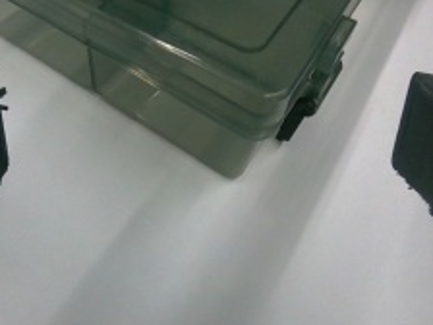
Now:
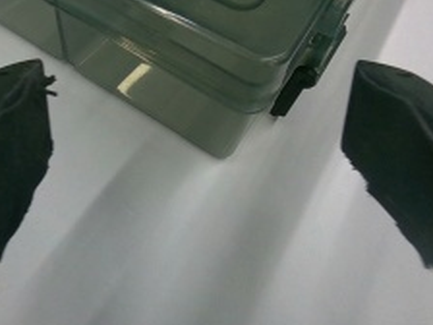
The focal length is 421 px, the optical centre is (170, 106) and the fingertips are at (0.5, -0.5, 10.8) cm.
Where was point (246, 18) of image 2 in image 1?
[252, 59]
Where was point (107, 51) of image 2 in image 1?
[129, 83]
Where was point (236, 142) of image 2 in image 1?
[245, 164]
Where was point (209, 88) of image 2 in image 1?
[220, 117]
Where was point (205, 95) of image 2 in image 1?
[217, 123]
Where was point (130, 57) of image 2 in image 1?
[150, 88]
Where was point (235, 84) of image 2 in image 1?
[243, 115]
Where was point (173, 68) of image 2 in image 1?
[188, 99]
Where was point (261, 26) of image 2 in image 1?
[265, 66]
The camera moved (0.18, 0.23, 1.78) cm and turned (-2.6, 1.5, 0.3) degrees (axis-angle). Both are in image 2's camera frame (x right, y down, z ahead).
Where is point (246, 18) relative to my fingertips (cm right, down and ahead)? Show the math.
Match in image 1: (252, 59)
Lens distortion: small
Without the rotation = (252, 59) rotated by (2.6, -1.5, -0.3) degrees = (241, 39)
Disparity in y = 39 - 18 = 21 px
Pixels from centre = 39 - 106 = -67 px
Depth = (focal length * move down - pixels from centre * move ahead) / disparity = (421 * 0.23 - (-67) * 1.78) / 21 = (96.83 - (-119.26)) / 21 = 216.09 / 21 = 10.3 cm
Right of the camera = (x - centre x) * depth / focal length = (246 - 170) * 10.3 / 421 = 1.9 cm
Down from the camera = (y - centre y) * depth / focal length = (18 - 106) * 10.3 / 421 = -2.2 cm
Offset = (right, down, depth) - fingertips = (1.9, -2.2, 10.3) - (0.5, -0.5, 10.8) = (1.4, -1.7, -0.5) cm
Between the fingers? maybe
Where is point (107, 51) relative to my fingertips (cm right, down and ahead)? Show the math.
Match in image 1: (129, 83)
Lens distortion: small
Without the rotation = (129, 83) rotated by (2.6, -1.5, -0.3) degrees = (118, 64)
Disparity in y = 64 - 51 = 13 px
Pixels from centre = 64 - 106 = -42 px
Depth = (focal length * move down - pixels from centre * move ahead) / disparity = (421 * 0.23 - (-42) * 1.78) / 13 = (96.83 - (-74.76)) / 13 = 171.59 / 13 = 13.2 cm
Right of the camera = (x - centre x) * depth / focal length = (107 - 170) * 13.2 / 421 = -2.0 cm
Down from the camera = (y - centre y) * depth / focal length = (51 - 106) * 13.2 / 421 = -1.7 cm
Offset = (right, down, depth) - fingertips = (-2.0, -1.7, 13.2) - (0.5, -0.5, 10.8) = (-2.5, -1.2, 2.4) cm
Between the fingers? no
